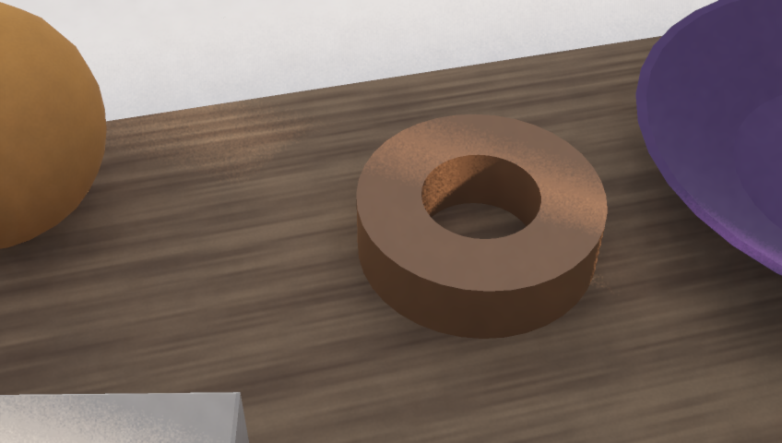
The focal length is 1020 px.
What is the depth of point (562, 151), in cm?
28.5
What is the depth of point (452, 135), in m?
0.289
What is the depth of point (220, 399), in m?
0.222
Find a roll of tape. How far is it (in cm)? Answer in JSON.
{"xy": [473, 269], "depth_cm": 25.4}
